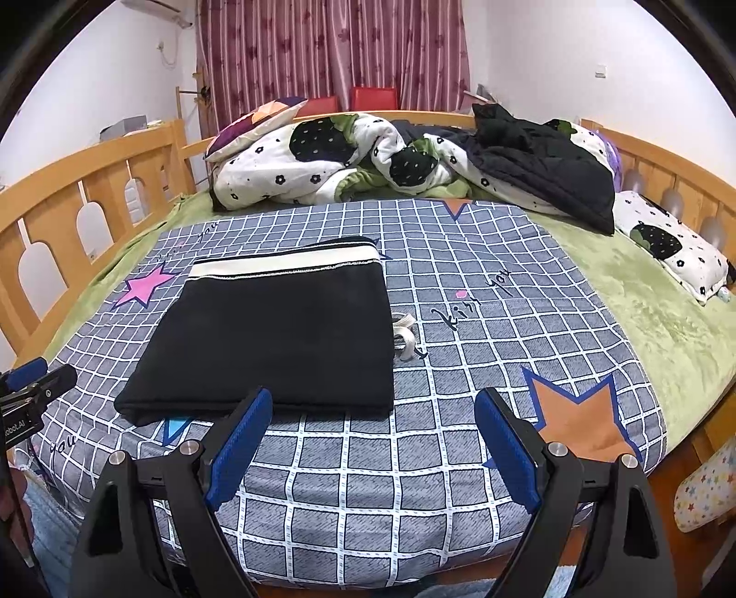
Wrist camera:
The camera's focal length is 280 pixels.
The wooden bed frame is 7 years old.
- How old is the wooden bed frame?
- 7 years
- Depth reading at the cream drawstring at <405, 338>?
- 29.7cm
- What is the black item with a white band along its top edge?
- It is a piece of folded black fabric, perhaps a garment.
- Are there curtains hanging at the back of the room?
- Yes, patterned curtains hang at the back of the room.
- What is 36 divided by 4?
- Nine
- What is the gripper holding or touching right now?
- Nothing; the jaws are empty.
